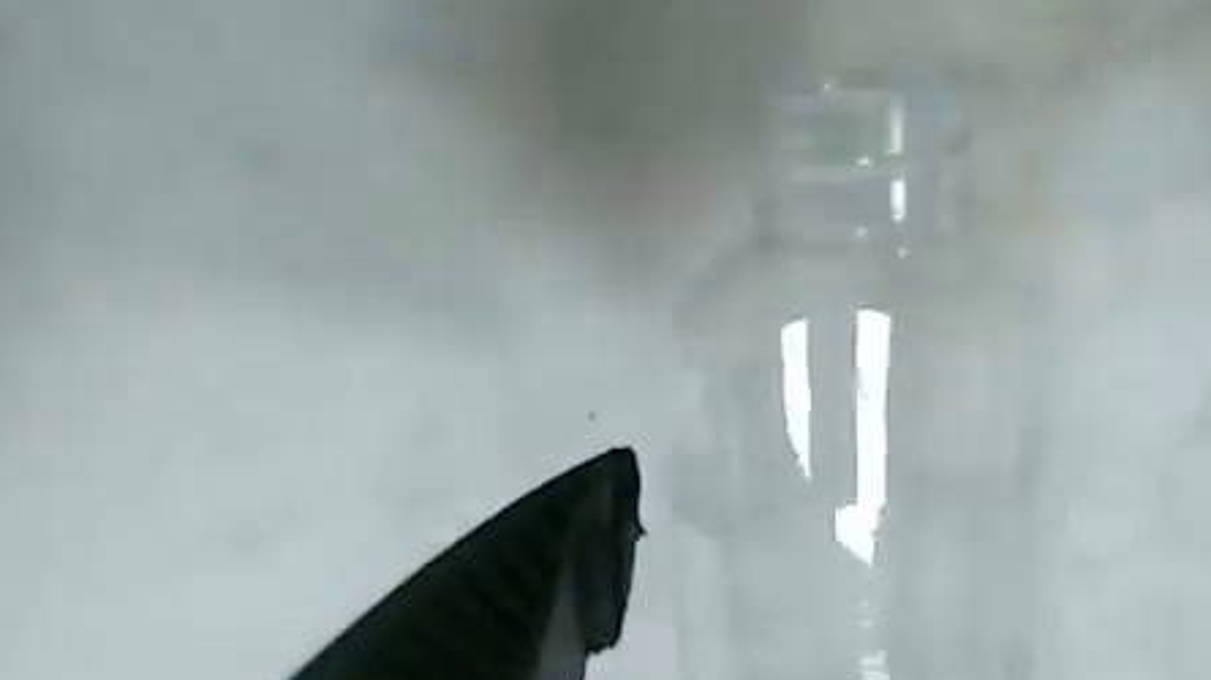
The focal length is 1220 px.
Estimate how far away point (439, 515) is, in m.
0.165
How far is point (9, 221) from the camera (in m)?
0.149
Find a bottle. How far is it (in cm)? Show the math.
Position in the image: (858, 599)
Endpoints: (701, 549), (1030, 543)
Size in pixels = √((1030 - 701)² + (549 - 543)²) = 329 px
True size ≈ 4.4 cm
Distance from the camera = focal length · true size / size in pixels = 1220 · 4.4 / 329 = 16.3 cm
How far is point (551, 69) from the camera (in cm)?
14.1
